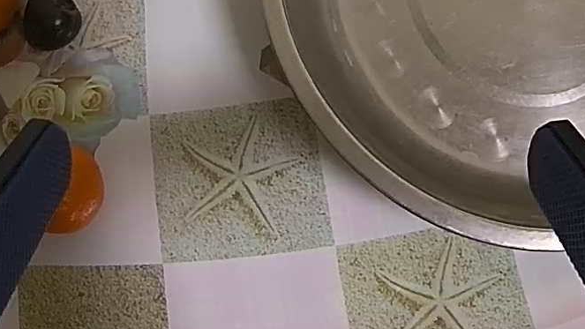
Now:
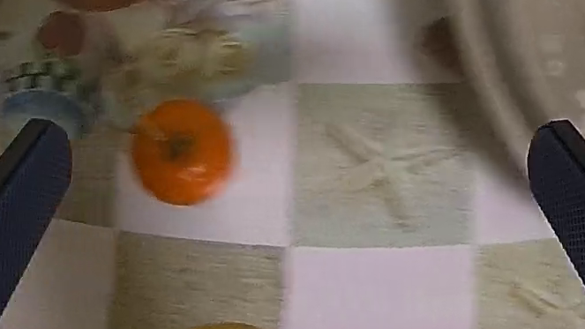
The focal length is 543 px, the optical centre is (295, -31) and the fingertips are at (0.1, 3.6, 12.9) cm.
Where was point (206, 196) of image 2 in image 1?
[88, 224]
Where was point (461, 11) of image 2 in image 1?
[282, 32]
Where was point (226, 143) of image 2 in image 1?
[99, 175]
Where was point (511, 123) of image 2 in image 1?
[345, 129]
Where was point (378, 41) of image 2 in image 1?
[221, 68]
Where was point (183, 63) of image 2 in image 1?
[54, 109]
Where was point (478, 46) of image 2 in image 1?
[303, 62]
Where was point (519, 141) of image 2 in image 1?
[354, 145]
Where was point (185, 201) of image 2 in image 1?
[72, 230]
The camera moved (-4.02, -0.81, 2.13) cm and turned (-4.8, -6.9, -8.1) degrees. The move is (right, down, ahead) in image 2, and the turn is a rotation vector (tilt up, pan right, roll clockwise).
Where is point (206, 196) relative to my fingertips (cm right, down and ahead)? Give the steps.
Same point in image 1: (88, 224)
Lens distortion: too large to triangulate
Estimated depth ≈ 16.7 cm
Right of the camera ≈ -3.0 cm
Down from the camera ≈ 7.5 cm
From the fingertips = (right, down, depth) - fingertips = (-3.0, 7.5, 16.7) - (0.1, 3.6, 12.9) = (-3.1, 3.9, 3.8) cm
Would the fingertips close on that exact spot? no
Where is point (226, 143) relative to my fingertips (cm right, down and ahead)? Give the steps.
Same point in image 1: (99, 175)
Lens distortion: too large to triangulate
Estimated depth ≈ 17.4 cm
Right of the camera ≈ -2.3 cm
Down from the camera ≈ 5.8 cm
From the fingertips = (right, down, depth) - fingertips = (-2.3, 5.8, 17.4) - (0.1, 3.6, 12.9) = (-2.4, 2.2, 4.5) cm
Would the fingertips close on that exact spot? no
